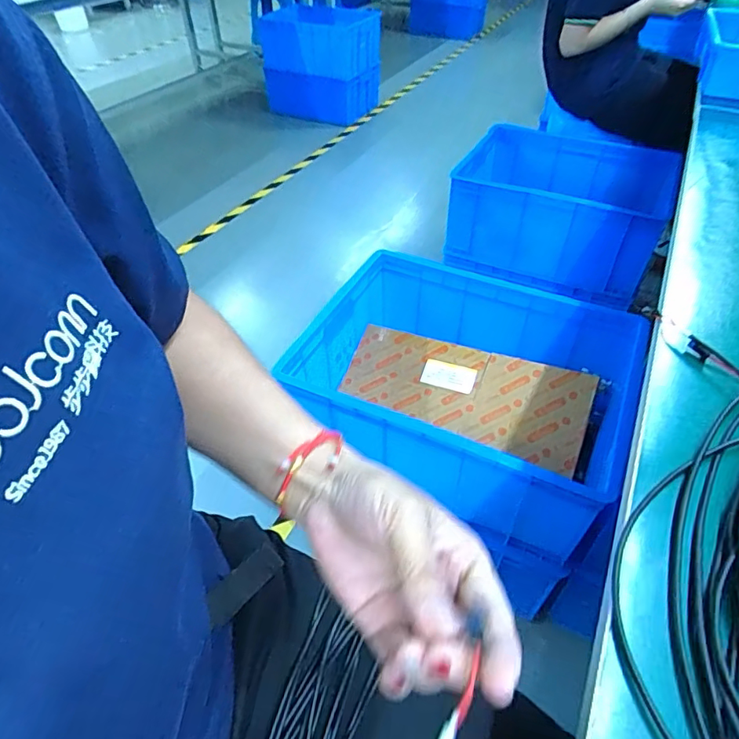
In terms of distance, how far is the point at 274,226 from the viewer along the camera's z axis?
7.159 feet

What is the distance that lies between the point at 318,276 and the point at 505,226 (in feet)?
3.107

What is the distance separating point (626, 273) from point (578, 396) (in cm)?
56.4

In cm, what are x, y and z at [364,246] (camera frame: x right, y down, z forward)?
(-2.0, -48.6, 201.1)

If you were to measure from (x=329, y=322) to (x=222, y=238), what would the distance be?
1.351 meters

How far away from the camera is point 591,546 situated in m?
0.749

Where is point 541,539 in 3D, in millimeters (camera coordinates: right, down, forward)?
(265, 261, 782)

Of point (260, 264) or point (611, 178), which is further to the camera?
point (260, 264)

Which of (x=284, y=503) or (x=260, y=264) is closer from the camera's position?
(x=284, y=503)

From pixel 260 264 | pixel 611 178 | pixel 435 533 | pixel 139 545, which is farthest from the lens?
pixel 260 264

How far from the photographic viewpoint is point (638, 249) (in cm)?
122.5

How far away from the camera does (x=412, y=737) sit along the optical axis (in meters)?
0.343

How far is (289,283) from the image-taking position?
81.64 inches

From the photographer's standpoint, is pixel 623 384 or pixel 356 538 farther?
pixel 623 384

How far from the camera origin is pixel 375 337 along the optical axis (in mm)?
1063

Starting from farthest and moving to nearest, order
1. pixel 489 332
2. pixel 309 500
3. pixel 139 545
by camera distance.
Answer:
pixel 489 332, pixel 309 500, pixel 139 545

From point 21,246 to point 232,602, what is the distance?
279 mm

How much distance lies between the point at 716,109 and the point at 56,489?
101.4 cm

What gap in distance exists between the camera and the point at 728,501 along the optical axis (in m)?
0.322

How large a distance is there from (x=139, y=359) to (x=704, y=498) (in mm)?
343

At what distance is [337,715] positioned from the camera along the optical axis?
34.9cm

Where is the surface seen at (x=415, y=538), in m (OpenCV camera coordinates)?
(0.023, 0.083, 0.249)

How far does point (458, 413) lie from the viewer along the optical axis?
936 mm
